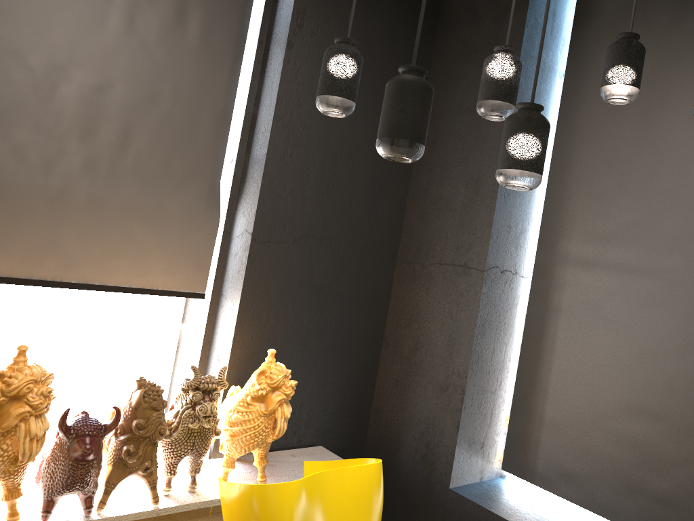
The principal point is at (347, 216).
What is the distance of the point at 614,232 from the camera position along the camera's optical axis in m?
3.27

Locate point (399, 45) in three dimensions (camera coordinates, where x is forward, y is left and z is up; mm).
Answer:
(3719, -326, 1061)

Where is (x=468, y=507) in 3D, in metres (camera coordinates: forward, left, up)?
(3.19, -0.65, -1.54)

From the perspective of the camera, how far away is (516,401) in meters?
3.55

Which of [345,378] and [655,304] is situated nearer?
[655,304]

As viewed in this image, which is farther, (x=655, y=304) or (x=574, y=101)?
(x=574, y=101)

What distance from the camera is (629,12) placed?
3405 mm

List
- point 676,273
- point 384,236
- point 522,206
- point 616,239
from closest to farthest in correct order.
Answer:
1. point 676,273
2. point 616,239
3. point 522,206
4. point 384,236

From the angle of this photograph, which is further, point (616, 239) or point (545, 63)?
point (545, 63)

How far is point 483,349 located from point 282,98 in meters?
1.78

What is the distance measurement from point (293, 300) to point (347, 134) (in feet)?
3.30

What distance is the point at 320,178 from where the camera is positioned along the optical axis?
3.40 metres

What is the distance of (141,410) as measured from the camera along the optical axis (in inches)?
92.7

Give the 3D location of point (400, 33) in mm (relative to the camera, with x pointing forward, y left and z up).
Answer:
(3714, -330, 1136)

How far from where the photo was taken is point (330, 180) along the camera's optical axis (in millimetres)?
3449

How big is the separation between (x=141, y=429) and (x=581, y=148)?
2.74 meters

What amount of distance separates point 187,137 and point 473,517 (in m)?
2.49

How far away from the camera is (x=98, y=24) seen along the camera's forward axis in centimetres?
277

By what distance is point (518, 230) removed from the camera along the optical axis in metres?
3.52

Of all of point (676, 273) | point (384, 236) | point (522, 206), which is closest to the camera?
point (676, 273)

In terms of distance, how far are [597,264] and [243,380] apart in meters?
2.03

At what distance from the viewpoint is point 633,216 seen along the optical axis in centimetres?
321

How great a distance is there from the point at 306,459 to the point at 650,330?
1927 mm
